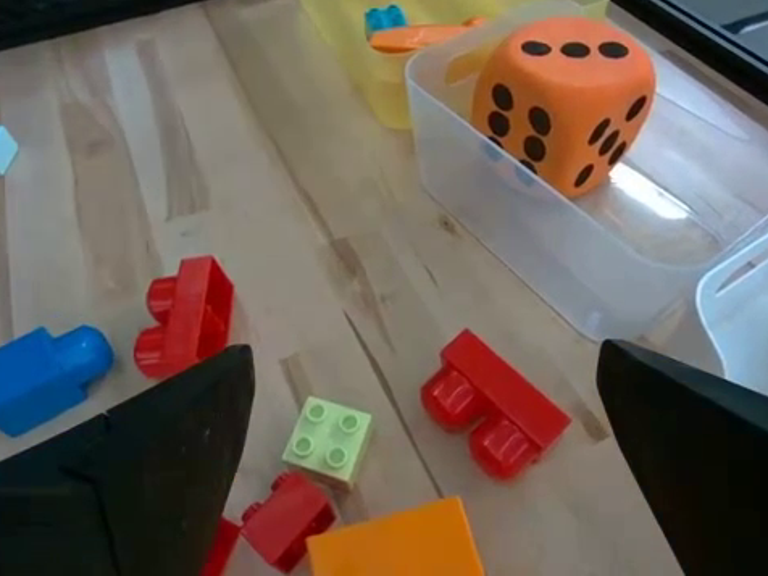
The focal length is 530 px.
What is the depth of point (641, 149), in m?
0.372
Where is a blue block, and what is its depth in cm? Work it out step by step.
Pixel: (36, 379)
Edges: (19, 336), (58, 414)
Span in the image = sqrt((58 - 19)^2 + (414 - 336)^2) = 87 px
Real span ≈ 4.3 cm
Depth = focal length * real span / span in the image = 530 * 4.3 / 87 = 26.2 cm
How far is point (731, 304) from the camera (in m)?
0.265
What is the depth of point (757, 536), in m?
0.068
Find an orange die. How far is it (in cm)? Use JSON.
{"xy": [562, 92], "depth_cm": 27.6}
